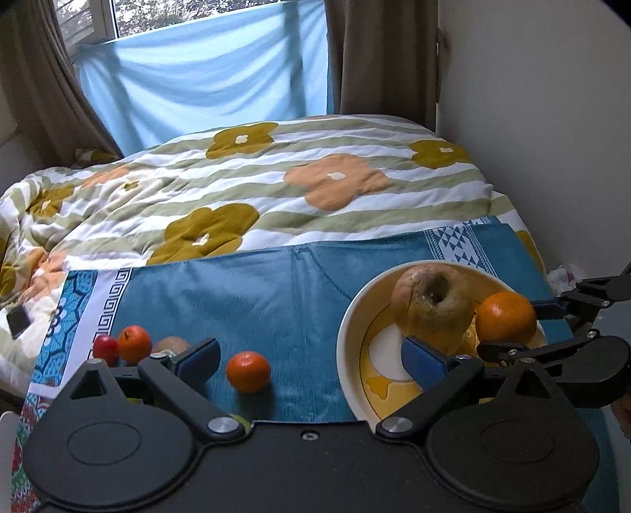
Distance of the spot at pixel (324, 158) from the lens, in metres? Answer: 0.889
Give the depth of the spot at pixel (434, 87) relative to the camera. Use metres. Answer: 1.091
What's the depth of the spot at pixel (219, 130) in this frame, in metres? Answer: 1.109
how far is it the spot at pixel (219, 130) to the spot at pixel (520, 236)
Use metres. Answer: 1.165
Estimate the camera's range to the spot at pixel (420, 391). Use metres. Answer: 0.224
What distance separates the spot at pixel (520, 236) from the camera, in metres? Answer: 0.559
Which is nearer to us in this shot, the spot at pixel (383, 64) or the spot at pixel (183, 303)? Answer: spot at pixel (183, 303)
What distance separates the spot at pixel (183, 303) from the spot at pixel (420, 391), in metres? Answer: 0.262
